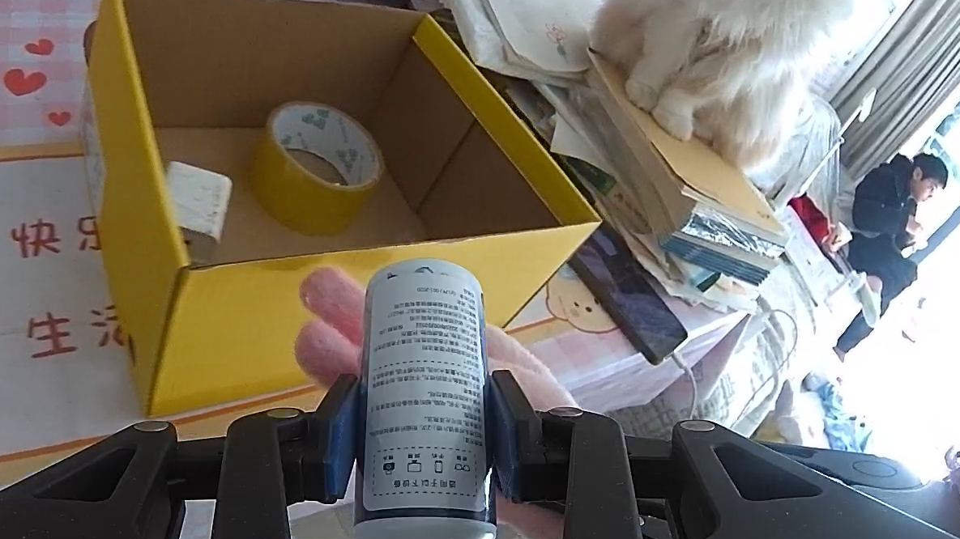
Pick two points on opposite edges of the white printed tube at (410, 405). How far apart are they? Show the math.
True size ~ 2.6 cm
Edge pixels: (364, 405), (483, 405)
Size in pixels = 483 - 364 = 119 px
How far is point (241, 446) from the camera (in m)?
0.087
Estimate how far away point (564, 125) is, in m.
0.625
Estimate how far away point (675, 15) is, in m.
0.529
